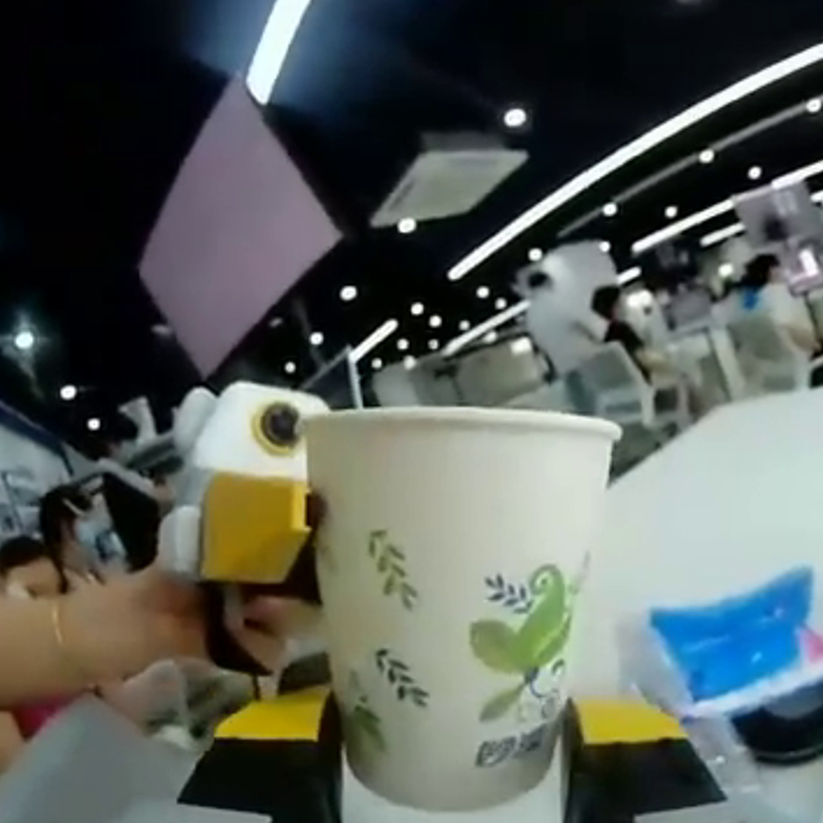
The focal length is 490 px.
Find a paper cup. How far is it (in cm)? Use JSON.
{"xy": [466, 512], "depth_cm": 7.8}
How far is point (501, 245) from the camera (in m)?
4.847
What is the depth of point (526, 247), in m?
4.888
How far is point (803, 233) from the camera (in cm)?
225.3
